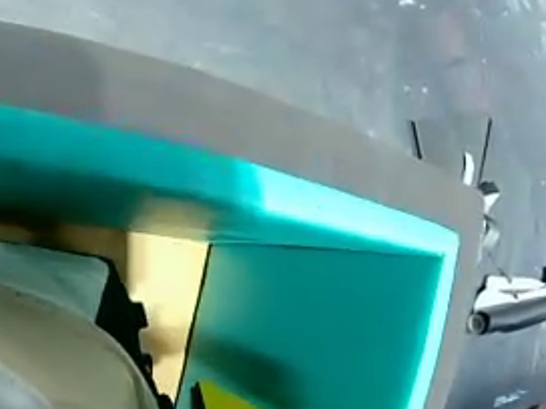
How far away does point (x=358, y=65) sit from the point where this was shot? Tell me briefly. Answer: Along the camera's viewing axis, point (x=358, y=65) is 1.38 meters out.
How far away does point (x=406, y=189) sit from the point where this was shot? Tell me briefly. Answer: Along the camera's viewing axis, point (x=406, y=189) is 0.31 meters out.
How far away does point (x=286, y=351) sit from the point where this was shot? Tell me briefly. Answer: Along the camera's viewing axis, point (x=286, y=351) is 0.14 meters out.
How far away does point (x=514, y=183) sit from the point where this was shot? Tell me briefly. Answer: Along the camera's viewing axis, point (x=514, y=183) is 2.04 meters out.
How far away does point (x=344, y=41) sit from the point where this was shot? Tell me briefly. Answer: Along the camera's viewing axis, point (x=344, y=41) is 1.35 meters out.
